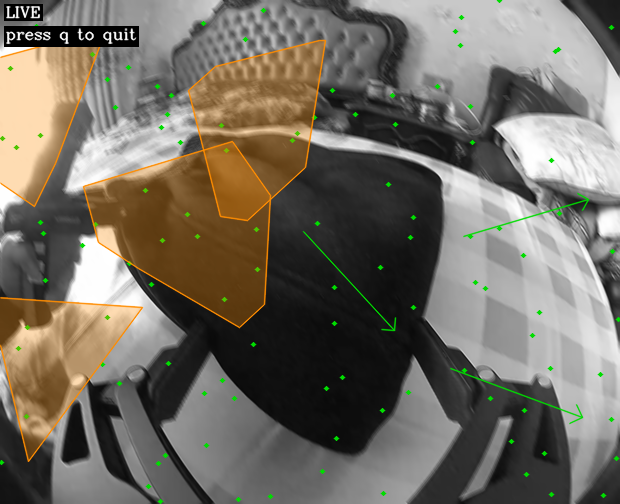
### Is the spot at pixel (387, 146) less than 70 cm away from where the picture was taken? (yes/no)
yes

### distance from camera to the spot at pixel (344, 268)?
11.1 cm

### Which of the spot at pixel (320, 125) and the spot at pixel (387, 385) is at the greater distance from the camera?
the spot at pixel (320, 125)

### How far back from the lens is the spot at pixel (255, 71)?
129.4 cm

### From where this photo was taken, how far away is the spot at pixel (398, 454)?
9.7 cm

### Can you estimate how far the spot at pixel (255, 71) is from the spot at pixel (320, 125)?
91.1 cm

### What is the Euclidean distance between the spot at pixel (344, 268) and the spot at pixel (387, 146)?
42.9 cm

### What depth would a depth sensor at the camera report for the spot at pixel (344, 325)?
9.9 cm

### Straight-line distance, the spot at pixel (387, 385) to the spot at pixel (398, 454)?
5.9 cm

